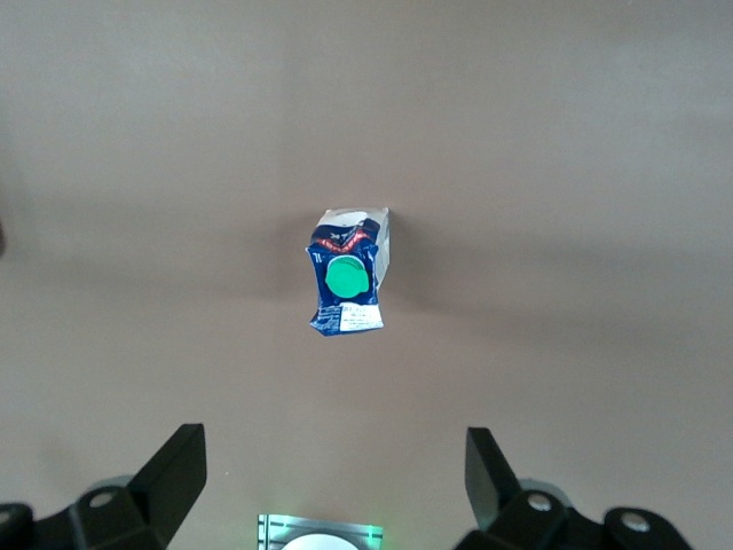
**Question:** Looking at this photo, is the surface at x=640, y=159 or the milk at x=347, y=287 farther from where the picture was taken?
**Answer:** surface at x=640, y=159

**Question:** What's the spatial distance between the surface at x=640, y=159 and the milk at x=347, y=287 (mm)? Leave out the unit.
**Answer:** 376

**Question:** Quick one: depth of the surface at x=326, y=304 (mm)? Leave out the unit.
**Answer:** 362

**Question:** depth of the surface at x=409, y=251
I need it in mm. Leave out the unit.
**Answer:** 538

**Question:** please estimate depth for the surface at x=501, y=134
I need it in mm. Leave out the unit.
**Answer:** 490

